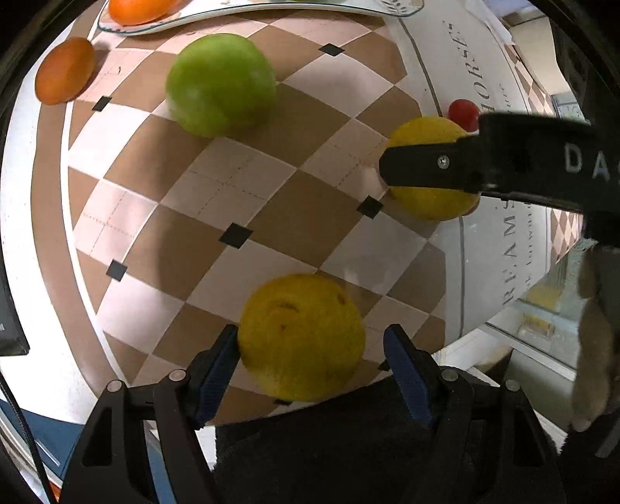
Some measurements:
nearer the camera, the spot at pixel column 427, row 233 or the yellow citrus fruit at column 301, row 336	The yellow citrus fruit at column 301, row 336.
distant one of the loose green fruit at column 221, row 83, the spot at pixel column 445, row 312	The spot at pixel column 445, row 312.
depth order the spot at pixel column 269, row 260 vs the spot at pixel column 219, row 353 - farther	The spot at pixel column 269, row 260.
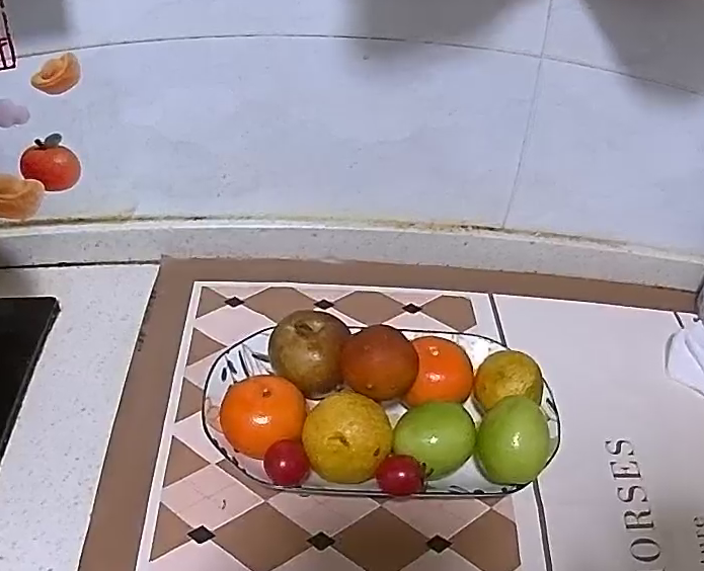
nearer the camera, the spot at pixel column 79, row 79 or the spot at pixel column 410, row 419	The spot at pixel column 410, row 419.
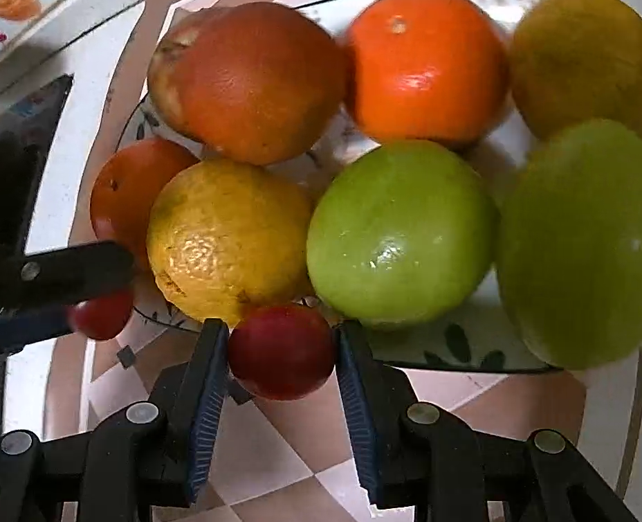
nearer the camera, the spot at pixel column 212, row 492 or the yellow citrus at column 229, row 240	The yellow citrus at column 229, row 240.
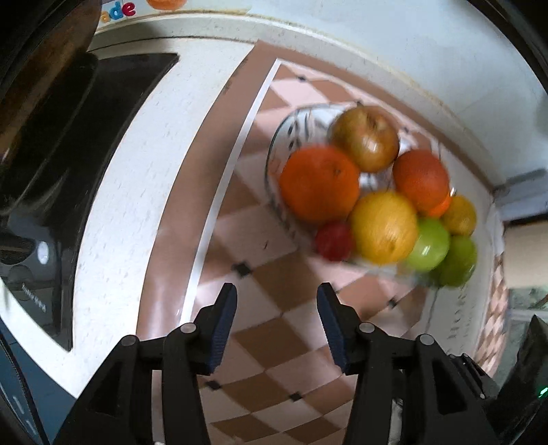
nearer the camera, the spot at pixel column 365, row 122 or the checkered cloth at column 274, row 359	The spot at pixel column 365, row 122.
